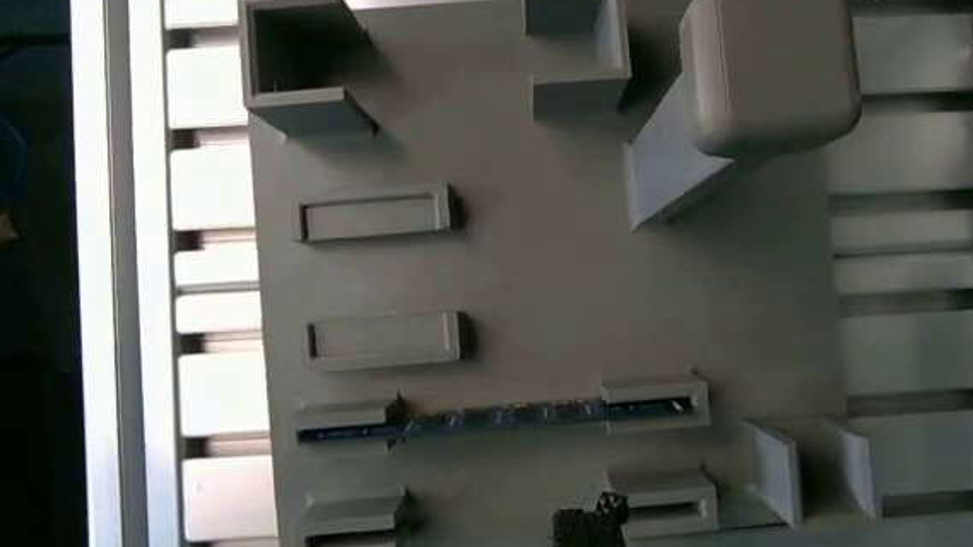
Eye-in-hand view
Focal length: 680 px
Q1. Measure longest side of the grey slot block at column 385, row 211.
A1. That's around 5.6 centimetres.

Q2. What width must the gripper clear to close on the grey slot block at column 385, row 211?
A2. I'd say 1.7 centimetres.

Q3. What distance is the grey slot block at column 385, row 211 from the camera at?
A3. Estimated at 24.6 centimetres.

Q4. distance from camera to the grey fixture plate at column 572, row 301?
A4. It's about 25.5 centimetres away.

